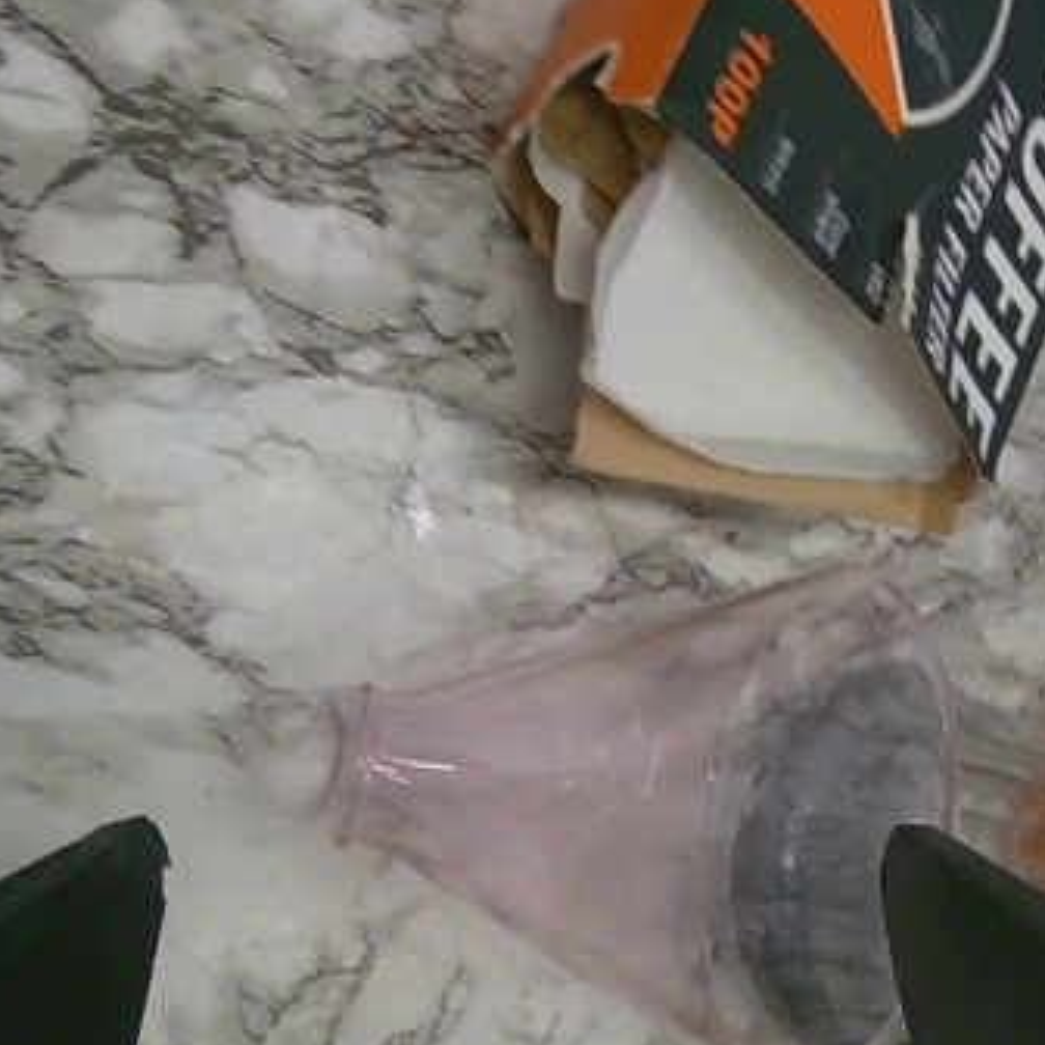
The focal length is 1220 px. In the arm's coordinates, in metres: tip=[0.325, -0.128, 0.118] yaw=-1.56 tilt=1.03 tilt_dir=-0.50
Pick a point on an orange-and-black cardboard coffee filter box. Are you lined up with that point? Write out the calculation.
Orange-and-black cardboard coffee filter box: at (915, 97)
Going straight down, the gripper lands at: (186, 785)
Gap right in the picture ≈ 0.140 m
Gap up in the picture ≈ 0.147 m
Picture right, in the arm's axes = (cos(yaw), sin(yaw)) = (cos(-1.56), sin(-1.56)) = (0.011, -1.000)
Picture up, in the arm's axes = (-sin(yaw), cos(yaw)) = (1.000, 0.011)
Move = gap right × picture right + gap up × picture up = 0.140 × (0.011, -1.000) + 0.147 × (1.000, 0.011) = (0.149, -0.138) m
New position = tip + move = (0.325, -0.128) + (0.149, -0.138) = (0.474, -0.266) m
Length of the move = √(0.149² + (-0.138)²) = 0.203 m
Lined up (within 0.02 m)? 0.203 ≥ 0.02, so no
